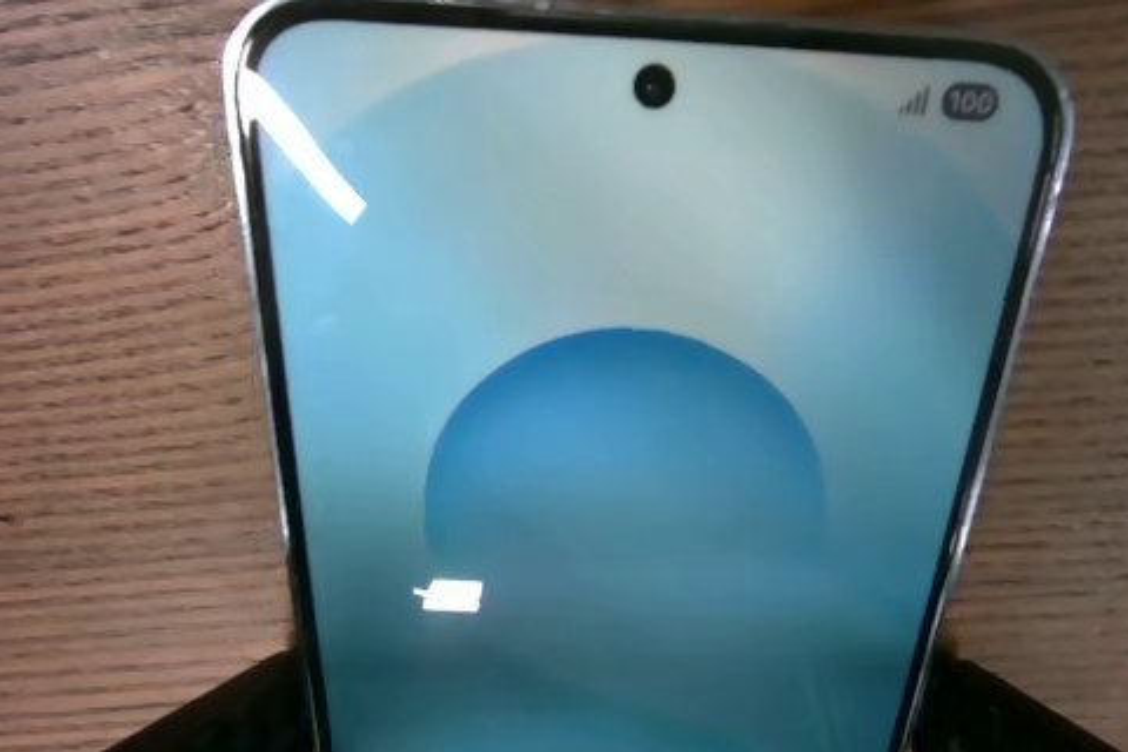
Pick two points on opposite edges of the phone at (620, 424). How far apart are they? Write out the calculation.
Physical size: about 7.2 cm
Endpoints: (273, 424), (992, 424)
Size in pixels = 992 - 273 = 719 px
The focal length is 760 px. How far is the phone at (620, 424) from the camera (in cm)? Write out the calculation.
Depth = focal length * physical size / size in pixels = 760 * 7.2 / 719 = 7.6 cm
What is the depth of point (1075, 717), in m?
0.099
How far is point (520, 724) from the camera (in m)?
0.088
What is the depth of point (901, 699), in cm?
8.9
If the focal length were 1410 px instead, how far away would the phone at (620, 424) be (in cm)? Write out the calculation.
Depth = focal length * physical size / size in pixels = 1410 * 7.2 / 719 = 14.1 cm
